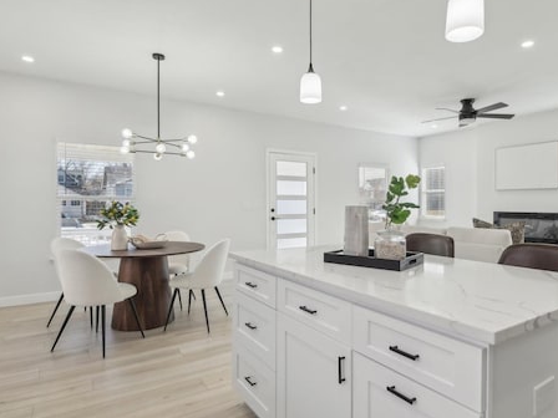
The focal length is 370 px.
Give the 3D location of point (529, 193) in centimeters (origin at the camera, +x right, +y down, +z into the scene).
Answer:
(425, -26, 584)

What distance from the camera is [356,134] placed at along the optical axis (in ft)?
23.1

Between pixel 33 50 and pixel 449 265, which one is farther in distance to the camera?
pixel 33 50

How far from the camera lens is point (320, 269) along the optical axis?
5.12ft

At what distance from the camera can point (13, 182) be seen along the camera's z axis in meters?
4.42

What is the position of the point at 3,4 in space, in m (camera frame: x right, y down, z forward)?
(-1.97, -1.48, 2.88)

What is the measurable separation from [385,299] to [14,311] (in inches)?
176

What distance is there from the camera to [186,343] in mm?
3131

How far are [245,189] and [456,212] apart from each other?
14.1 ft

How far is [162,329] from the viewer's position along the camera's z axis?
3.52m

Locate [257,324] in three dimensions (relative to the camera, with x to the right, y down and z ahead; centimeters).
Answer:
(-10, 58, 188)

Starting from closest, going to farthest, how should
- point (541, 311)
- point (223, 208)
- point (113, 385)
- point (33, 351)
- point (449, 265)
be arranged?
point (541, 311) < point (449, 265) < point (113, 385) < point (33, 351) < point (223, 208)

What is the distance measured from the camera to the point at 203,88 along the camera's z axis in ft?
15.7

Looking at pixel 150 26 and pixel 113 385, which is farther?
pixel 150 26

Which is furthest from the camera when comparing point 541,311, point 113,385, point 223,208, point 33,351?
point 223,208

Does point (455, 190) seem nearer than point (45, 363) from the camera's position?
No

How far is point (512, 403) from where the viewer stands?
0.90m

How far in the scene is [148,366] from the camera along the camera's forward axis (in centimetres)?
275

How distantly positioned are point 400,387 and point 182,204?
181 inches

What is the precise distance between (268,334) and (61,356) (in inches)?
80.9

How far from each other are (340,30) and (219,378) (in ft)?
9.31

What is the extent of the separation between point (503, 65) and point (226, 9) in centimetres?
292

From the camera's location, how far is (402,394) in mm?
1045
